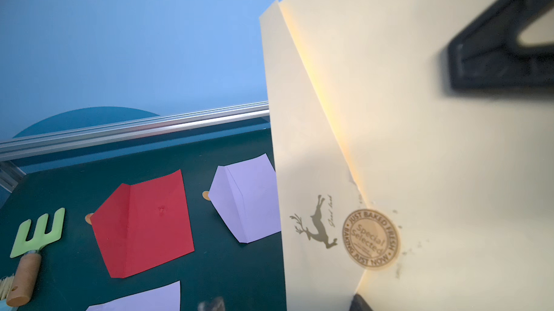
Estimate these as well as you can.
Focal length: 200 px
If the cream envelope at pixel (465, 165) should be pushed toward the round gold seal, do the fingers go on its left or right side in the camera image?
Right
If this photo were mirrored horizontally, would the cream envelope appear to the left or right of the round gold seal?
Left
